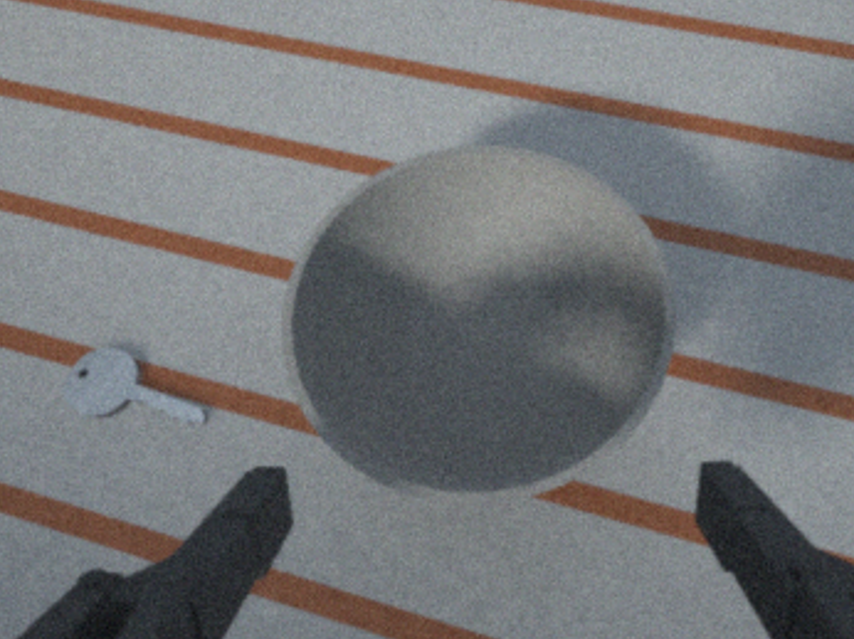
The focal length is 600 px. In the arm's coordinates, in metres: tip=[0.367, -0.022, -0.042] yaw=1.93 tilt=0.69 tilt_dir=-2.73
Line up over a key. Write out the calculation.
Key: pixel (119, 388)
Going straight down, the gripper lands at: (496, 499)
Offset right in the image ~ -0.135 m
Offset up in the image ~ 0.047 m
Image right, in the arm's axes = (cos(yaw), sin(yaw)) = (cos(1.93), sin(1.93)) = (-0.352, 0.936)
Image up, in the arm's axes = (-sin(yaw), cos(yaw)) = (-0.936, -0.352)
Move = offset right * image right + offset up * image up = -0.135 * (-0.352, 0.936) + 0.047 * (-0.936, -0.352) = (0.004, -0.143) m
Target = tip + move = (0.367, -0.022) + (0.004, -0.143) = (0.371, -0.165) m
Distance to move = sqrt(0.004**2 + (-0.143)**2) = 0.143 m
Lined up before moving (within 0.02 m)? 0.143 >= 0.02, so no
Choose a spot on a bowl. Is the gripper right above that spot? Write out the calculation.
Bowl: pixel (477, 324)
Going straight down, the gripper lands at: (496, 499)
Offset right in the image ~ -0.006 m
Offset up in the image ~ 0.066 m
Image right, in the arm's axes = (cos(yaw), sin(yaw)) = (cos(1.93), sin(1.93)) = (-0.352, 0.936)
Image up, in the arm's axes = (-sin(yaw), cos(yaw)) = (-0.936, -0.352)
Move = offset right * image right + offset up * image up = -0.006 * (-0.352, 0.936) + 0.066 * (-0.936, -0.352) = (-0.060, -0.029) m
Target = tip + move = (0.367, -0.022) + (-0.060, -0.029) = (0.307, -0.051) m
Distance to move = sqrt((-0.060)**2 + (-0.029)**2) = 0.067 m
Lined up (within 0.02 m)? 0.067 >= 0.02, so no
